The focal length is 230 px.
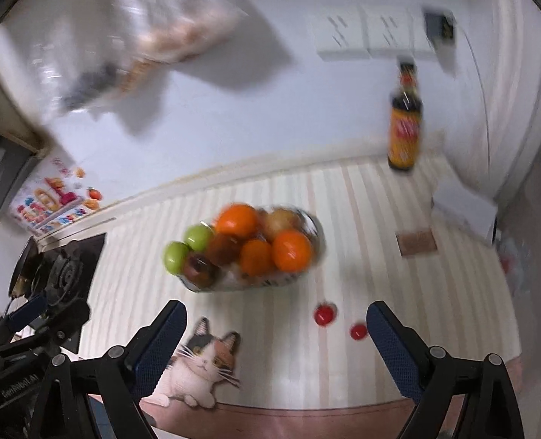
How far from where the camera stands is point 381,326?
0.286 feet

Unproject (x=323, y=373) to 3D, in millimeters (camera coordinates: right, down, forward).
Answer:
(77, 222, 279)

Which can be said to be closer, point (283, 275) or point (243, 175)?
point (283, 275)

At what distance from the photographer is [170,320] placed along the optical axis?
0.089 meters

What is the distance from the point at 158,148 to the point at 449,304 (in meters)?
0.663

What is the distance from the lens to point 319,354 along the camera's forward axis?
0.299 meters

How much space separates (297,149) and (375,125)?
183 mm

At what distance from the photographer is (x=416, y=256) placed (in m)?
0.342

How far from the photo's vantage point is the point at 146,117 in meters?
0.418

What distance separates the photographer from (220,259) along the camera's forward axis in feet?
1.176

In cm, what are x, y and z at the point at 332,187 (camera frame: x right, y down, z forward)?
(13.1, -6.9, 48.0)

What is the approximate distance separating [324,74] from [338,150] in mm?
180

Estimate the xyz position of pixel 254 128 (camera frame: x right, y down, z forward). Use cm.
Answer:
(-3.4, -19.1, 46.2)

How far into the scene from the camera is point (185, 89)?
37.8 centimetres

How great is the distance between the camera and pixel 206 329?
36.9cm

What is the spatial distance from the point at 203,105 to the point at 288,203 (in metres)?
0.270

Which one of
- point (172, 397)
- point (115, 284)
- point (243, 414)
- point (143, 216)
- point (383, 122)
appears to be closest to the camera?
point (243, 414)

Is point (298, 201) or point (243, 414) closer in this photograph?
point (243, 414)

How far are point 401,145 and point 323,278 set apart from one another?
0.303m

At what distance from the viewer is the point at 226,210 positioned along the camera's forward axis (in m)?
0.407

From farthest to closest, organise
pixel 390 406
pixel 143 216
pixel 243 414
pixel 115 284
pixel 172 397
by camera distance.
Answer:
pixel 143 216 > pixel 115 284 > pixel 172 397 > pixel 243 414 > pixel 390 406

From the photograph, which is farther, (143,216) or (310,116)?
(143,216)

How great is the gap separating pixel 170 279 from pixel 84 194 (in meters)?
0.481
